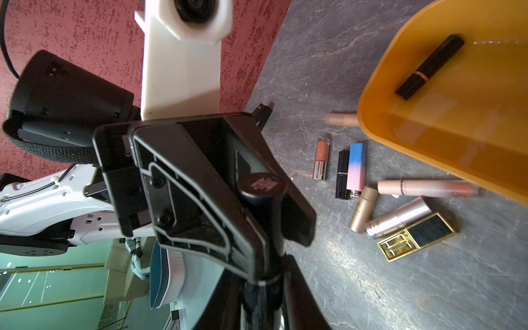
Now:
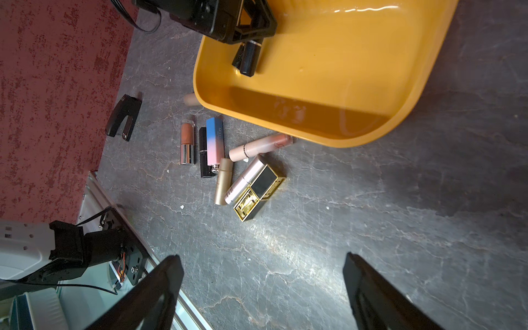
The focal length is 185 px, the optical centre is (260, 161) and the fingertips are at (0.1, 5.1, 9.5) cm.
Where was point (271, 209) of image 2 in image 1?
[427, 260]
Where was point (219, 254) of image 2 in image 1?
[343, 278]
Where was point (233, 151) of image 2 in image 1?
[383, 183]
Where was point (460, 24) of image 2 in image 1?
out of view
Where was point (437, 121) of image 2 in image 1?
out of view
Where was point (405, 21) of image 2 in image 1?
out of view
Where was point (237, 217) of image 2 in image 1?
[375, 252]
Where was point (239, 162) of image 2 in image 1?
[386, 195]
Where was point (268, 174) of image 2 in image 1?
[436, 224]
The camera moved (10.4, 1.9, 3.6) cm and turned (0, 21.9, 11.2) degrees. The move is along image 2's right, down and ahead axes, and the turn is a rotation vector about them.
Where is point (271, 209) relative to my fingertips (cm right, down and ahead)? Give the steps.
In image 1: (427, 260)
Lens distortion: small
Corrected for the turn = (427, 260) rotated by (0, -21.9, -11.2) degrees = (340, 217)
Shift in x = 340 − 271 = 69 px
Pixels from centre = 340 − 260 = 80 px
Depth = (focal length × move right − pixels from centre × move ahead) ÷ shift = (185 × 10.4 − 80 × 3.6) ÷ 69 = (1924 − 288) ÷ 69 = 1636 ÷ 69 = 23.7 cm
Right of the camera ≈ 1.4 cm
Down from the camera ≈ 5.7 cm
Offset = (right, down, depth) − fingertips = (1.4, 5.7, 23.7) − (0.1, 5.1, 9.5) = (1.3, 0.6, 14.2) cm
Would the fingertips close on that exact spot? no
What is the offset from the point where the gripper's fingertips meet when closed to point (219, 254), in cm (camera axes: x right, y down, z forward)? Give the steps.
In image 1: (343, 278)
Lens distortion: small
Corrected for the turn = (343, 278) rotated by (0, -21.9, -11.2) degrees = (286, 256)
Shift in x = 286 − 219 = 67 px
Pixels from centre = 286 − 260 = 26 px
Depth = (focal length × move right − pixels from centre × move ahead) ÷ shift = (185 × 10.4 − 26 × 3.6) ÷ 67 = (1924 − 93.6) ÷ 67 = 1830.4 ÷ 67 = 27.3 cm
Right of the camera ≈ -6.0 cm
Down from the camera ≈ 12.8 cm
Offset = (right, down, depth) − fingertips = (-6.0, 12.8, 27.3) − (0.1, 5.1, 9.5) = (-6.1, 7.7, 17.8) cm
Would the fingertips close on that exact spot? no
